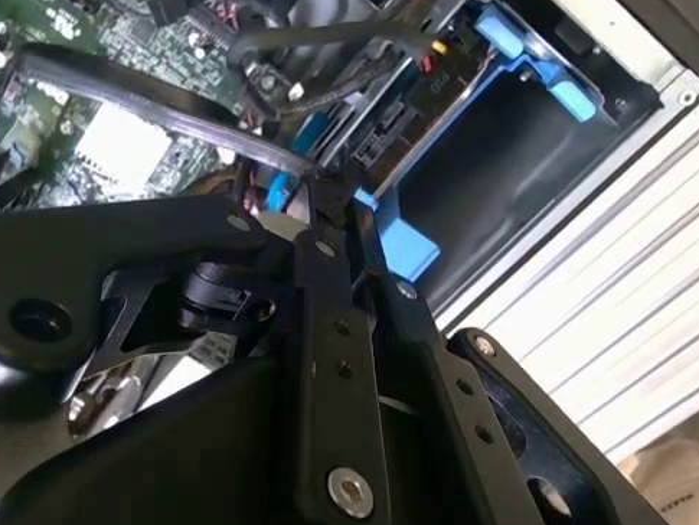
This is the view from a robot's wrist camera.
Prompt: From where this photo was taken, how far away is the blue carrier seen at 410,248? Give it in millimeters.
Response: about 216 mm

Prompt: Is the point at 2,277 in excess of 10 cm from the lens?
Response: no

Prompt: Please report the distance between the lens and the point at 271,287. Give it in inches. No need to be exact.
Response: about 4 in

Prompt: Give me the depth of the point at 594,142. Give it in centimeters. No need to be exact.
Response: about 20 cm

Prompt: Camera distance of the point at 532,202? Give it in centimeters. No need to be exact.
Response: about 22 cm

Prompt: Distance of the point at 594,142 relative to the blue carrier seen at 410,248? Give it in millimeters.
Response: about 74 mm

